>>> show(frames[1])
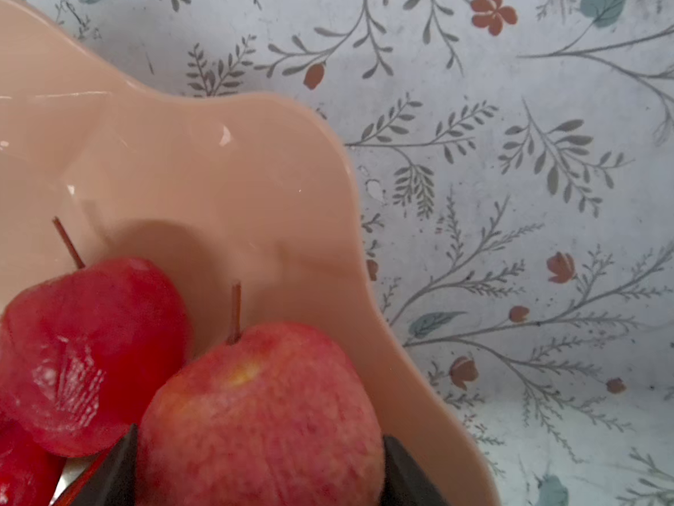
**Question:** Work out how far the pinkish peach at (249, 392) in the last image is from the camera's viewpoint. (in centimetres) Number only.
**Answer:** 8.2

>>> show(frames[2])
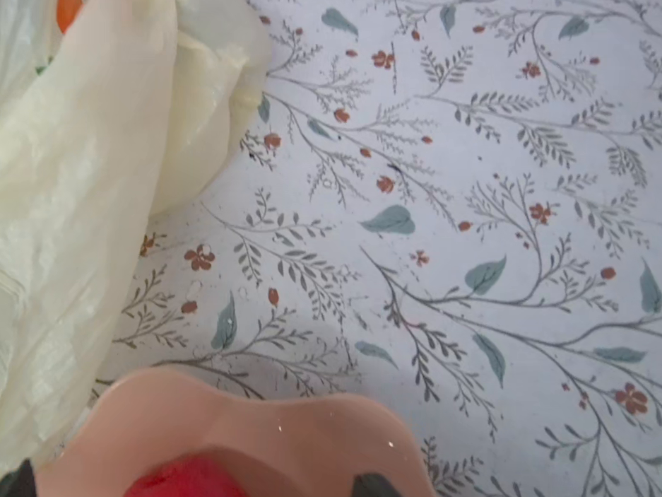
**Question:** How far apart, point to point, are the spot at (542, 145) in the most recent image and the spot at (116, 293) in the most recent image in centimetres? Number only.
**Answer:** 31.2

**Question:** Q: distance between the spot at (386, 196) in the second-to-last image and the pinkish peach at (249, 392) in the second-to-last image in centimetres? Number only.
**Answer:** 10.8

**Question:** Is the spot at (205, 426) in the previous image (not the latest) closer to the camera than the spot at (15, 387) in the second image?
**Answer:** Yes

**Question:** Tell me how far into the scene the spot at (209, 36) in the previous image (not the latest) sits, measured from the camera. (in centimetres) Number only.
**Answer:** 15.7

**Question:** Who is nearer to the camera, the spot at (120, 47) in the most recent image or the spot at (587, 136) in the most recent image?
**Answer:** spot at (120, 47) in the most recent image

